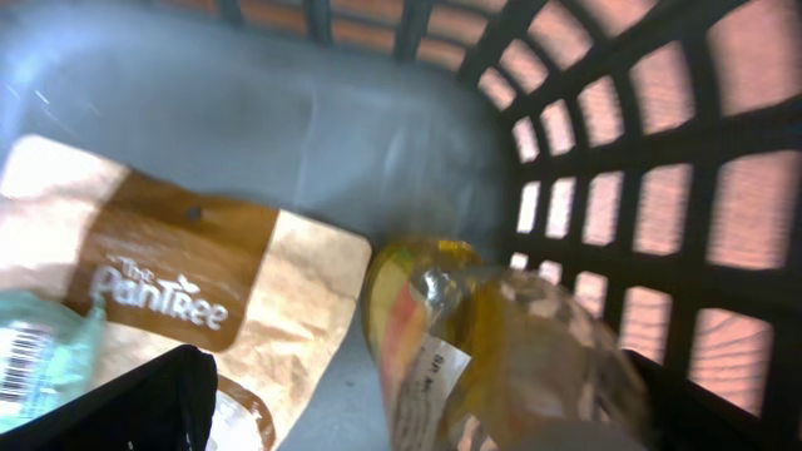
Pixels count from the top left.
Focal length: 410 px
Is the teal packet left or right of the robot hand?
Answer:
Left
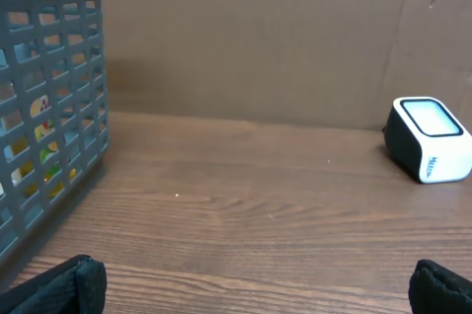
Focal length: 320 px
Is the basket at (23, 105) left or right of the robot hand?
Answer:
Left
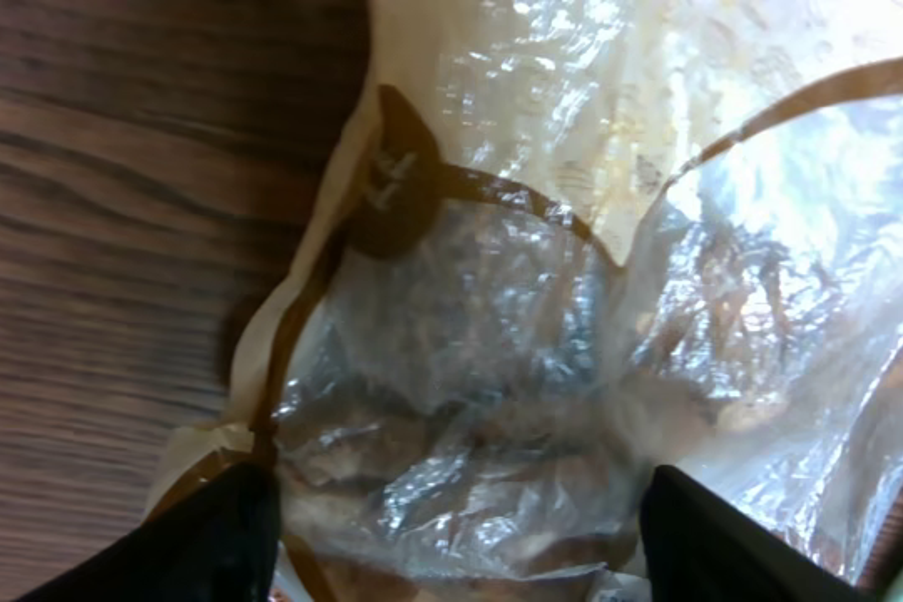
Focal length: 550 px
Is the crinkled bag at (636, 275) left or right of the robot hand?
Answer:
Right
